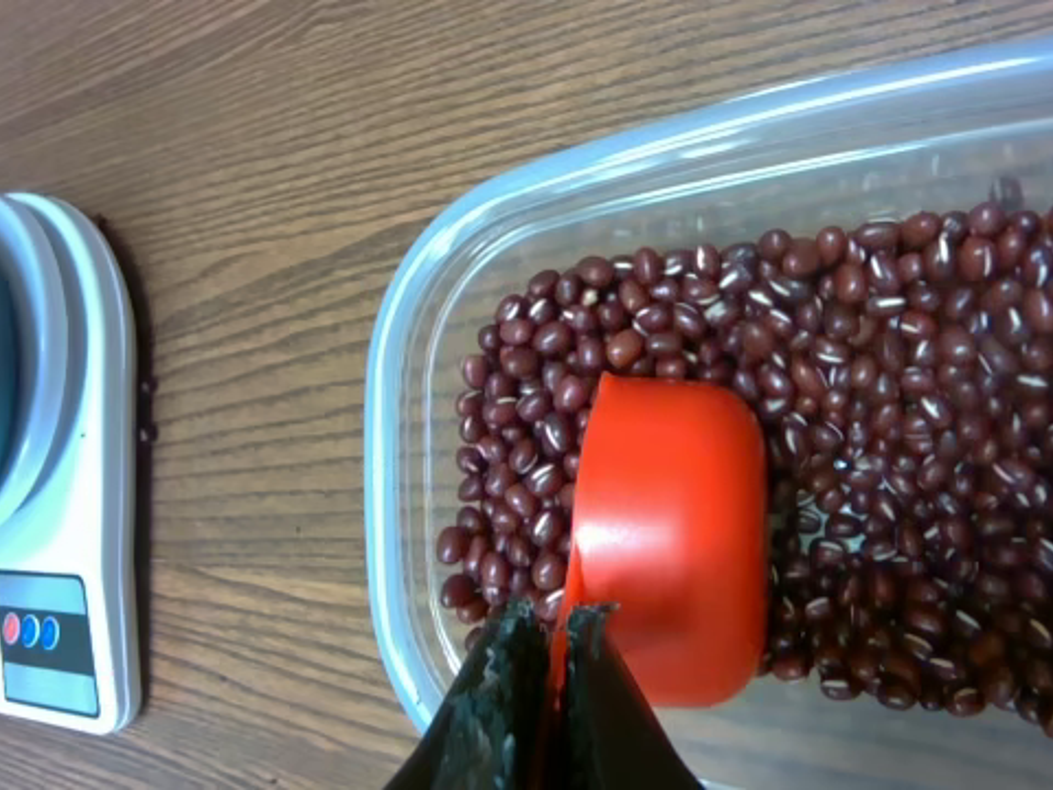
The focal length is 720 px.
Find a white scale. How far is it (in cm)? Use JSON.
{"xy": [16, 595], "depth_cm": 28.8}
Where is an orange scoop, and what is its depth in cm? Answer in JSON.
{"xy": [670, 483], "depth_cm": 11.8}
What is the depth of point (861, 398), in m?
0.136
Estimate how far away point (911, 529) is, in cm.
13.4
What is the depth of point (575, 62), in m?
0.209
